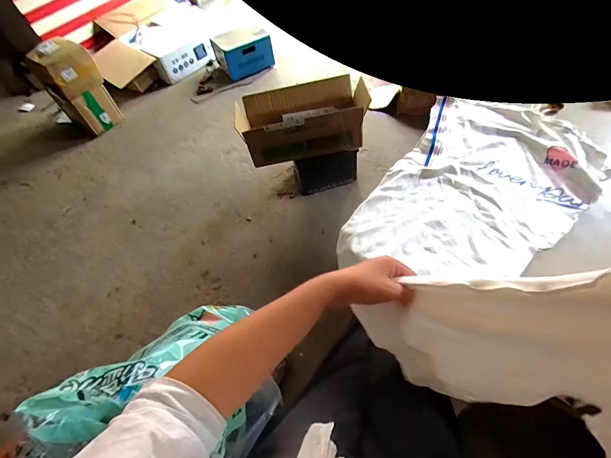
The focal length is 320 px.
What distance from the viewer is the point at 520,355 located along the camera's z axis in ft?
1.150

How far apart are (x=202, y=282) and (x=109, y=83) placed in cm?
111.1

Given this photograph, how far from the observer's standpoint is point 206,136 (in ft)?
4.922

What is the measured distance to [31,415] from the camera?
0.352 metres

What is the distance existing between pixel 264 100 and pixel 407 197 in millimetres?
657

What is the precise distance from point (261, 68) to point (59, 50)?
0.868 metres

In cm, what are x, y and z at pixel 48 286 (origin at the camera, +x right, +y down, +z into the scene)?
(-91.3, 20.4, 115.0)

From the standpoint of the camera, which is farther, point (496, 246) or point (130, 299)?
point (130, 299)

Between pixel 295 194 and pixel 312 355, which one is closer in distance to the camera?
pixel 312 355

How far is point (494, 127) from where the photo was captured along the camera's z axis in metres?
0.714

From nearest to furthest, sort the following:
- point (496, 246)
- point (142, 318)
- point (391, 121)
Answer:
point (496, 246) → point (142, 318) → point (391, 121)

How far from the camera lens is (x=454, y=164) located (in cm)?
66.6

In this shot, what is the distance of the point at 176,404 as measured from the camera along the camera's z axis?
28.6cm

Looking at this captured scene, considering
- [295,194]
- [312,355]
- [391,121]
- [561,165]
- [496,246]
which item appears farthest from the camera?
[391,121]

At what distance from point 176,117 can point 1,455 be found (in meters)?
1.456

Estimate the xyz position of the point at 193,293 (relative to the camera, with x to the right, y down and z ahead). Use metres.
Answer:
(-0.378, 0.218, 1.090)

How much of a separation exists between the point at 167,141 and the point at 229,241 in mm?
666

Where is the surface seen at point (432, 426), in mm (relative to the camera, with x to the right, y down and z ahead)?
(182, 284, 466)

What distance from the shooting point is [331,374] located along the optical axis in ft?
2.083

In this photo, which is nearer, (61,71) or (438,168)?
(438,168)

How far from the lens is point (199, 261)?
3.765ft

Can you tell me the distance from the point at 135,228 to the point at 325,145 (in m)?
0.813

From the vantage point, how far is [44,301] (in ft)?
3.698
